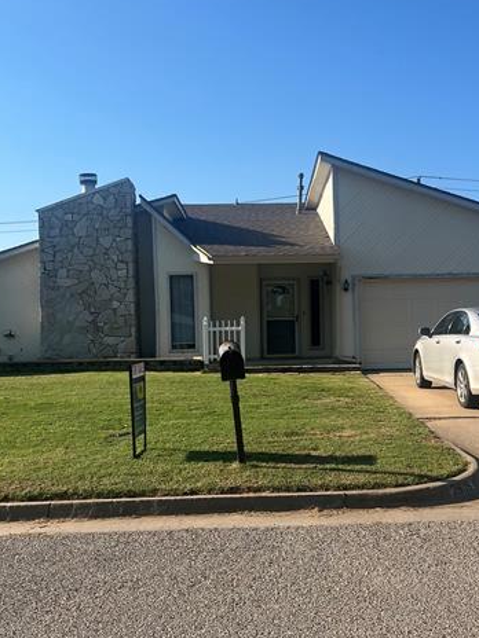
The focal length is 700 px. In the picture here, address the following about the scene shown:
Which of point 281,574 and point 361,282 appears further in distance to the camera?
point 361,282

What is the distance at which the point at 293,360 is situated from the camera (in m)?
16.9

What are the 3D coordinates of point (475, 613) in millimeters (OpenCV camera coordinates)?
(1243, 1557, 3562)

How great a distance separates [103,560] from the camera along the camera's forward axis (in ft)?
15.2

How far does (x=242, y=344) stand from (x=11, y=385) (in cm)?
467

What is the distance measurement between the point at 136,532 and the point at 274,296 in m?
13.0

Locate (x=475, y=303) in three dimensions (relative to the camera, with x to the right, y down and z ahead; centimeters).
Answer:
(556, -37, 1605)

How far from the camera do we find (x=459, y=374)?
9961 mm

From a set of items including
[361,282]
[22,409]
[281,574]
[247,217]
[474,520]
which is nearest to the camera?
[281,574]

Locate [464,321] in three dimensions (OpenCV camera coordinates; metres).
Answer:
(3.35, 0.03, 10.17)

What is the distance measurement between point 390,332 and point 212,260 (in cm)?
442

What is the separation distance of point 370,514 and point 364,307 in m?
10.9

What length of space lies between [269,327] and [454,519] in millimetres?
12715

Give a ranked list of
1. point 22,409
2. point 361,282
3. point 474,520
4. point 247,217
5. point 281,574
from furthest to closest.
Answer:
point 247,217 → point 361,282 → point 22,409 → point 474,520 → point 281,574

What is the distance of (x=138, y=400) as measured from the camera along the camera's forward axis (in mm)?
7071

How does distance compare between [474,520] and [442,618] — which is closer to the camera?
[442,618]

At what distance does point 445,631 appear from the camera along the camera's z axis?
339 cm

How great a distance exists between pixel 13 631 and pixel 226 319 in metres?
14.2

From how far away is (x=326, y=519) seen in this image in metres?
5.37

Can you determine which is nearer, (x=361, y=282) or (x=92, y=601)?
(x=92, y=601)

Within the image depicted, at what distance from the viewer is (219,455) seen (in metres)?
6.98

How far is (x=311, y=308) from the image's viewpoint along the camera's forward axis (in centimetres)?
1787

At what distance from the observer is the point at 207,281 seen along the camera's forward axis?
1643cm
